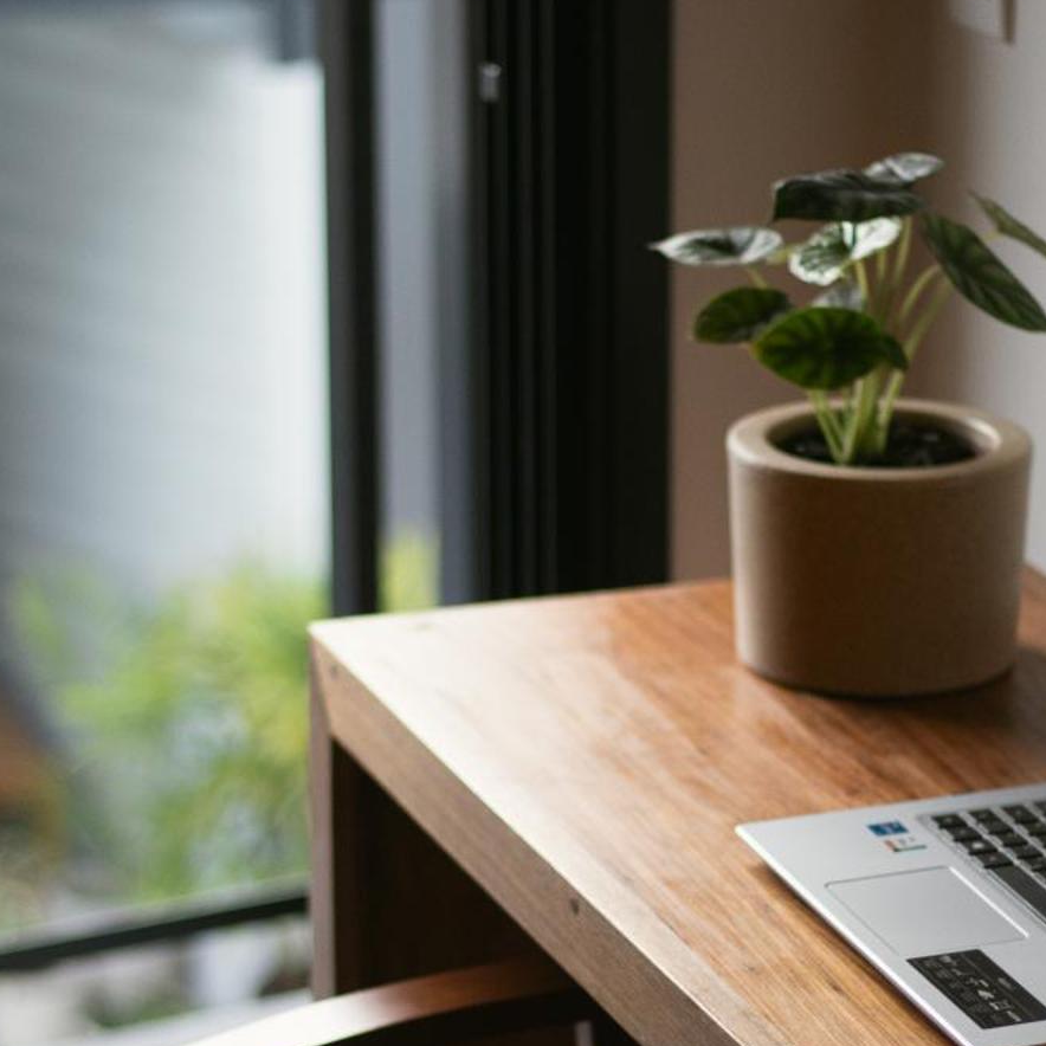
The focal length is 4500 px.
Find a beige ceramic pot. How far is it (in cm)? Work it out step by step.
Pixel: (877, 559)
Opposite edges: (733, 554), (1021, 561)
Apparent span = √((1021 − 733)² + (561 − 554)²) = 288 px
Real span ≈ 14.6 cm
Distance from the camera = focal length × real span ÷ apparent span = 4500 × 14.6 ÷ 288 = 228.1 cm
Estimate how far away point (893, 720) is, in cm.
227.5
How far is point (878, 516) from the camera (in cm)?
225.6
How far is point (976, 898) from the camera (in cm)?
204.7
